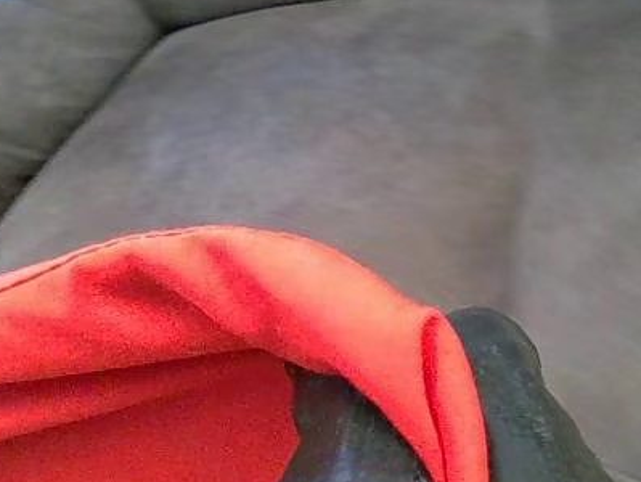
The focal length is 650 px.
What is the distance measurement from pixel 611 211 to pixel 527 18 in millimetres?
265

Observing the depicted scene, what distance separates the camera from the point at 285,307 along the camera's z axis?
0.068 meters

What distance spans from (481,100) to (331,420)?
493 mm

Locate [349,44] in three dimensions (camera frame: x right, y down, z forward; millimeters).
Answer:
(27, -184, 626)

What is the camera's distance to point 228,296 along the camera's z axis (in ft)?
0.233

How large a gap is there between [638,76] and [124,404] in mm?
486

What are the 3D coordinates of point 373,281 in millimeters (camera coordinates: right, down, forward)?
(6, 4, 68)

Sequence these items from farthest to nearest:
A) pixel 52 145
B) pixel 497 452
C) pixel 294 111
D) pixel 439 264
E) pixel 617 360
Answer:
1. pixel 52 145
2. pixel 294 111
3. pixel 439 264
4. pixel 617 360
5. pixel 497 452

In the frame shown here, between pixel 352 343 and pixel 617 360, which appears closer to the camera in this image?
pixel 352 343

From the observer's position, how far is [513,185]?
0.461 meters

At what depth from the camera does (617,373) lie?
35.9cm

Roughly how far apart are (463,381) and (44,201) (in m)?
0.608

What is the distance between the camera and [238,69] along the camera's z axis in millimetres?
663

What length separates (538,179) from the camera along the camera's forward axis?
0.456m

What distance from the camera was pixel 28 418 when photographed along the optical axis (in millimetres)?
95

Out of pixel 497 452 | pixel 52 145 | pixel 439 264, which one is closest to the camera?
pixel 497 452

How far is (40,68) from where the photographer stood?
28.54 inches

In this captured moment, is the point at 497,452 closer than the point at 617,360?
Yes

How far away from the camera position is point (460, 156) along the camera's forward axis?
1.584ft

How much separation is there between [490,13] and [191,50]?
1.132 ft

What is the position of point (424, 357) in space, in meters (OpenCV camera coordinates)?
(0.010, 0.011, 0.063)

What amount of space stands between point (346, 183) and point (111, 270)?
1.366ft

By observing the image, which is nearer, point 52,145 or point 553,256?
point 553,256
